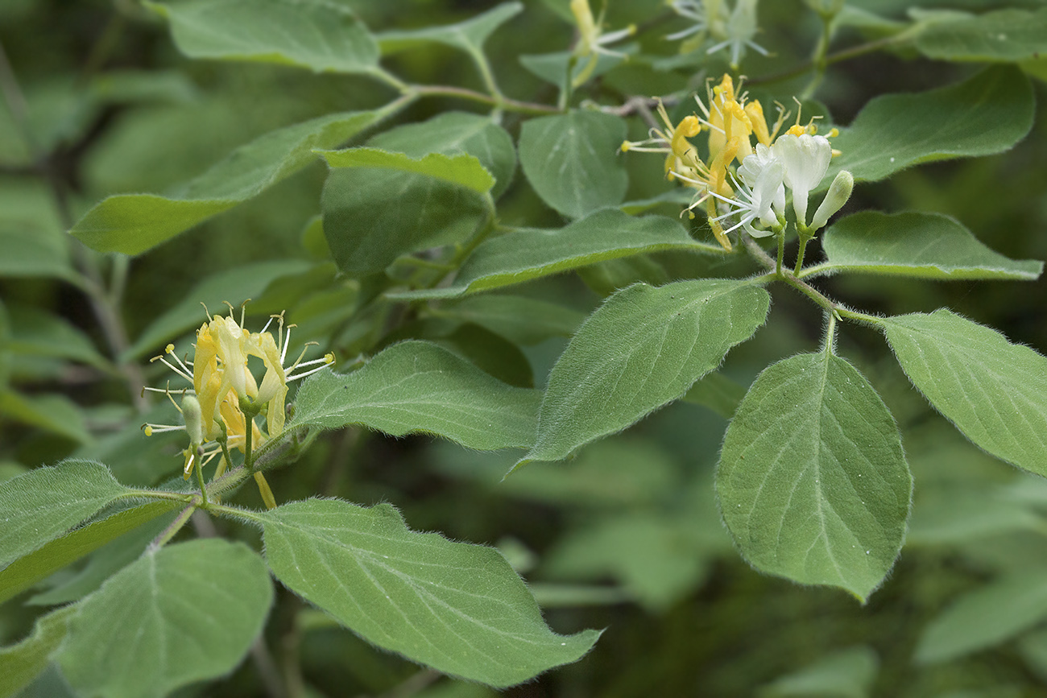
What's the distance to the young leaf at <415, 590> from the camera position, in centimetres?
About 15 cm.
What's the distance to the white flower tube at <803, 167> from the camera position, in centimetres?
About 17 cm.
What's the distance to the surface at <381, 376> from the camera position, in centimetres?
About 18 cm.
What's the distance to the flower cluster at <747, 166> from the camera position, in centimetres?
About 18 cm.
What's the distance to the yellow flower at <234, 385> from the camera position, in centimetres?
About 17 cm.
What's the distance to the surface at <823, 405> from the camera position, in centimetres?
About 15 cm.
